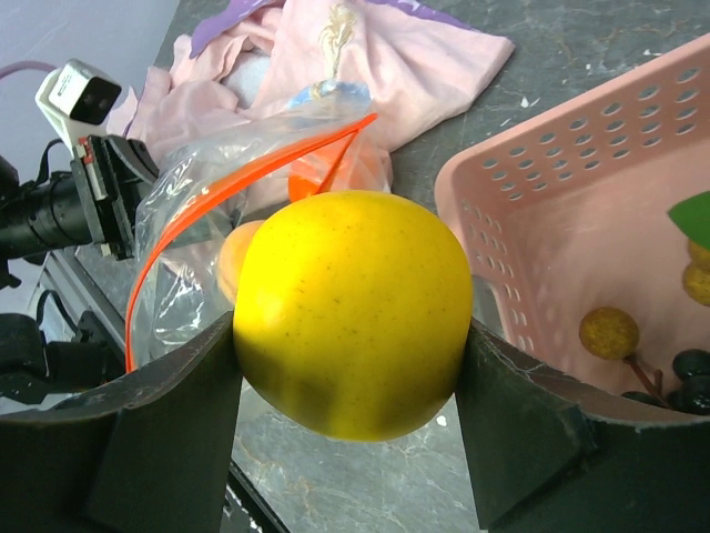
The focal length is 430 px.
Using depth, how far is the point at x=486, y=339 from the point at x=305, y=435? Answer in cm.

27.6 centimetres

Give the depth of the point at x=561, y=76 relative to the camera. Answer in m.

Looks like 0.287 metres.

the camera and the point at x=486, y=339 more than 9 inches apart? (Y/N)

N

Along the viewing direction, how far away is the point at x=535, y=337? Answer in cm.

I'd say 25.5 centimetres.

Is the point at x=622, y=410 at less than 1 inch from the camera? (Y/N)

N

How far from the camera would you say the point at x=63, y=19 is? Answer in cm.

That's 62.0 centimetres.

